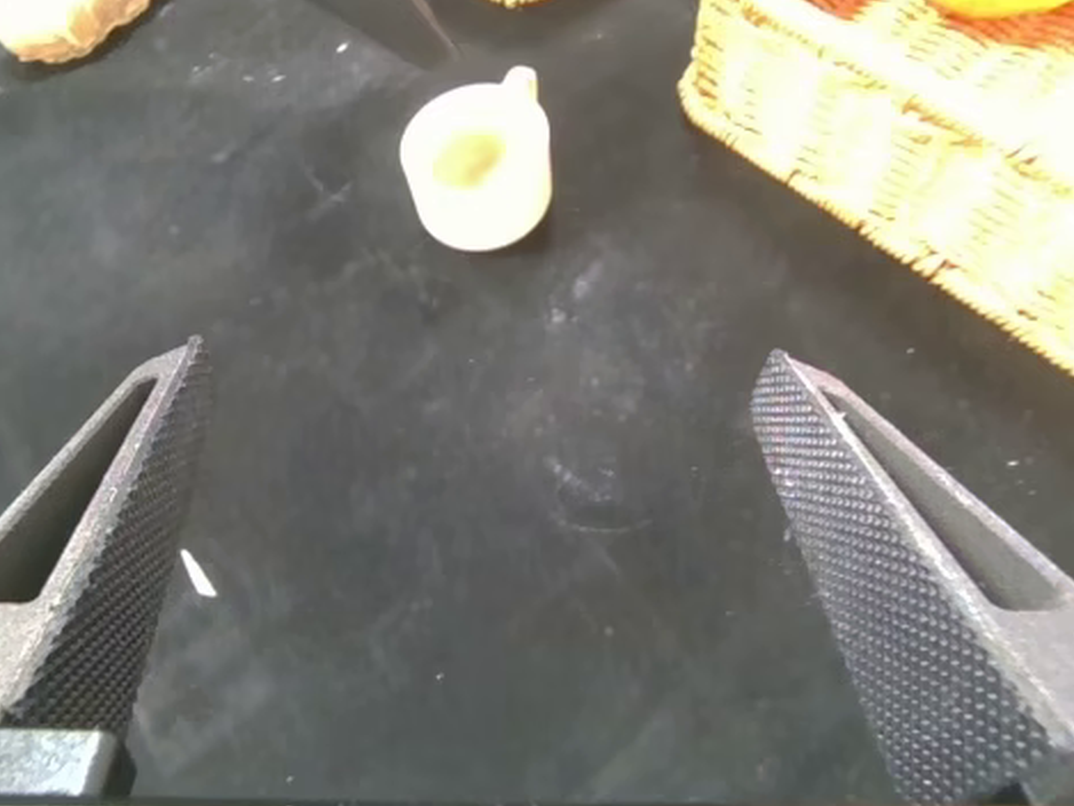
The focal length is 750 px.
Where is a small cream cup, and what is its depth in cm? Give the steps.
Location: (475, 138)
Endpoints: (458, 89), (510, 243)
Apparent span = sqrt((510 - 458)^2 + (243 - 89)^2) = 163 px
Actual span: about 6.2 cm
Distance = focal length * actual span / apparent span = 750 * 6.2 / 163 = 28.5 cm
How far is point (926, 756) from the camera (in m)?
0.084
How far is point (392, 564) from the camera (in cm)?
25.9
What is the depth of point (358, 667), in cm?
24.7
